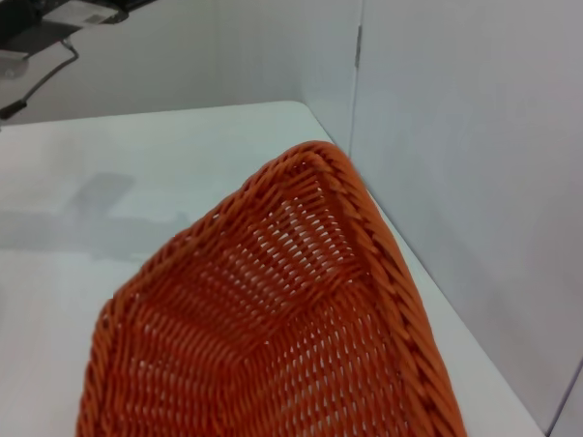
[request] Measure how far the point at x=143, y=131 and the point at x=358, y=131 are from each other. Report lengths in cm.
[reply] around 28.4 centimeters
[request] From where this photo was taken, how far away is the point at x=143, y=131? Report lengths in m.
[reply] around 0.765 meters
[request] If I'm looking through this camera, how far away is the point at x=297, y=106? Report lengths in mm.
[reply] around 842 millimeters
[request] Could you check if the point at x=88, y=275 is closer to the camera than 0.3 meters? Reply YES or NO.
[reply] NO
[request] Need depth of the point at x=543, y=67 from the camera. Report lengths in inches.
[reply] around 14.0 inches
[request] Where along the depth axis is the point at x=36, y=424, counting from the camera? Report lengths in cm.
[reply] around 40.6 centimeters
